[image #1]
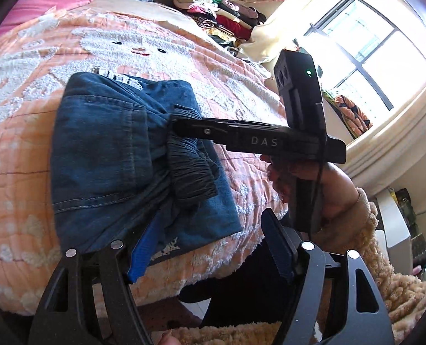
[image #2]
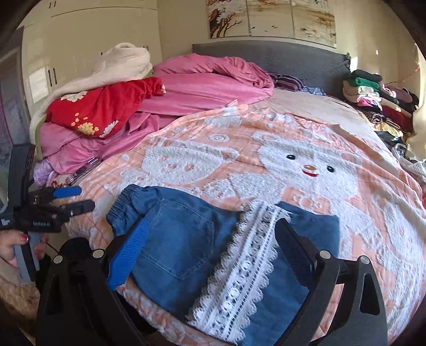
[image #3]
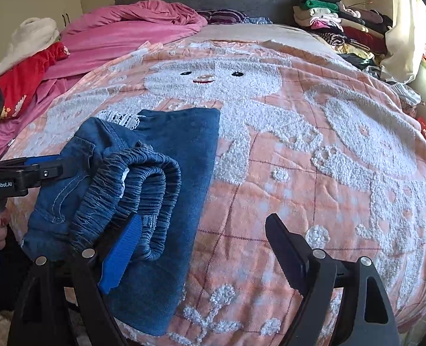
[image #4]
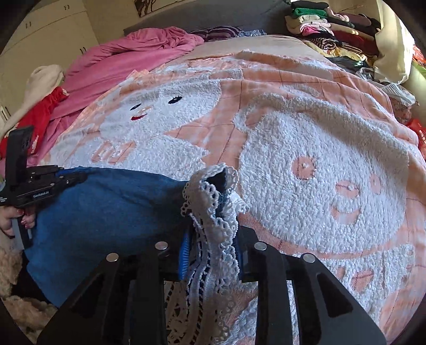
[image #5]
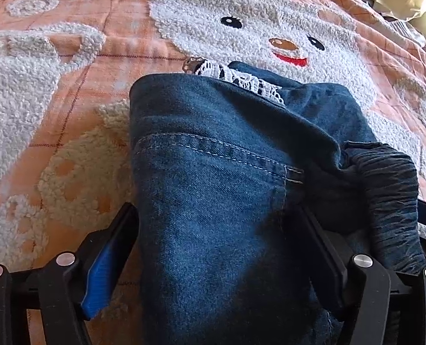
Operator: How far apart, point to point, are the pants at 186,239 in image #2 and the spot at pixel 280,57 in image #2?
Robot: 2.153 metres
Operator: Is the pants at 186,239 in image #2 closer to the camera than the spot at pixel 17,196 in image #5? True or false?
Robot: false
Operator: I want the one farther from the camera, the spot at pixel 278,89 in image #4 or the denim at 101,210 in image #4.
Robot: the spot at pixel 278,89 in image #4
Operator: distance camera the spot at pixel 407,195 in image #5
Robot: 0.102 metres
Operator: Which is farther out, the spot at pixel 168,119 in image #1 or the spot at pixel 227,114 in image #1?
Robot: the spot at pixel 227,114 in image #1
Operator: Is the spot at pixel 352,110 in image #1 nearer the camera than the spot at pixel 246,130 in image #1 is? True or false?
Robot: false
